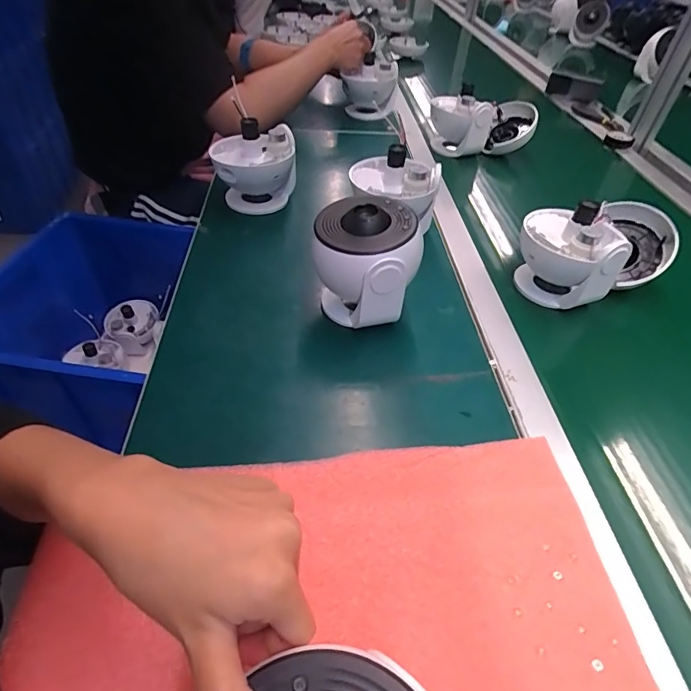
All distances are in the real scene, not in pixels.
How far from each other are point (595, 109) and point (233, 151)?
3.112ft

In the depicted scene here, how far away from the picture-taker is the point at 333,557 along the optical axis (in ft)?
1.030

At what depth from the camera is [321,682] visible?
6.84 inches

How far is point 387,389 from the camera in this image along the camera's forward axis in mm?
454

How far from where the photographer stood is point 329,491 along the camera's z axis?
35.0cm

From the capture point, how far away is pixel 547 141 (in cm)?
116.2

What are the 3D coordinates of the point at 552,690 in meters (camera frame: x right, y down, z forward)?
(0.125, 0.208, 0.266)

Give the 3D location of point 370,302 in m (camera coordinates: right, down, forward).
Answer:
(0.026, -0.044, 0.464)

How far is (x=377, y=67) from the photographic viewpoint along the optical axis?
914 millimetres

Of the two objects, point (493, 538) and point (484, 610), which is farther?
point (493, 538)

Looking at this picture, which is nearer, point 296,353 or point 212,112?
point 296,353

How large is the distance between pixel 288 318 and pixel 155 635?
1.055 ft

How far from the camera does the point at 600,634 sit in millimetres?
286

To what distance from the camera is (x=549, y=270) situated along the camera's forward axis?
0.527 meters

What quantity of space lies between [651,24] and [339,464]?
6.801ft

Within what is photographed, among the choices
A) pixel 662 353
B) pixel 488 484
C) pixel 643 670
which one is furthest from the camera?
pixel 662 353

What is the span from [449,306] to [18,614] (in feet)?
1.544

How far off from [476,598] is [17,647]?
28.8 cm

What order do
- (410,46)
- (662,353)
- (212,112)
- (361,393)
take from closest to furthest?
(361,393), (662,353), (212,112), (410,46)

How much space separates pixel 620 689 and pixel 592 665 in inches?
0.68

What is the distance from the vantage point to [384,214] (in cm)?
45.4

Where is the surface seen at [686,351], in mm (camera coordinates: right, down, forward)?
(418, 8, 550)
